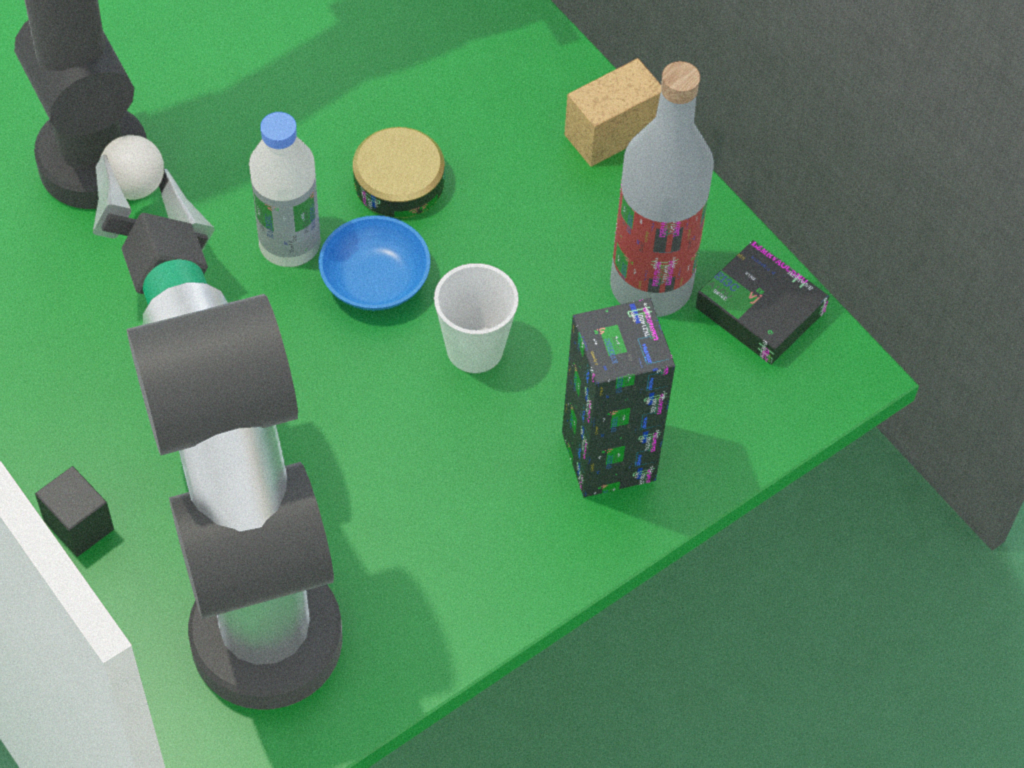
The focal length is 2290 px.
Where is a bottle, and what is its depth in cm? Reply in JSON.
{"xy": [285, 193], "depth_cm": 200.7}
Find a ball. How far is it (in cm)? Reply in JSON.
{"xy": [135, 165], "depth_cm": 201.6}
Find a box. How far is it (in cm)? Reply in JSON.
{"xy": [611, 111], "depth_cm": 212.6}
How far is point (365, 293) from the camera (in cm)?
208.7
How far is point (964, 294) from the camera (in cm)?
240.8
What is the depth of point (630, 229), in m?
1.990
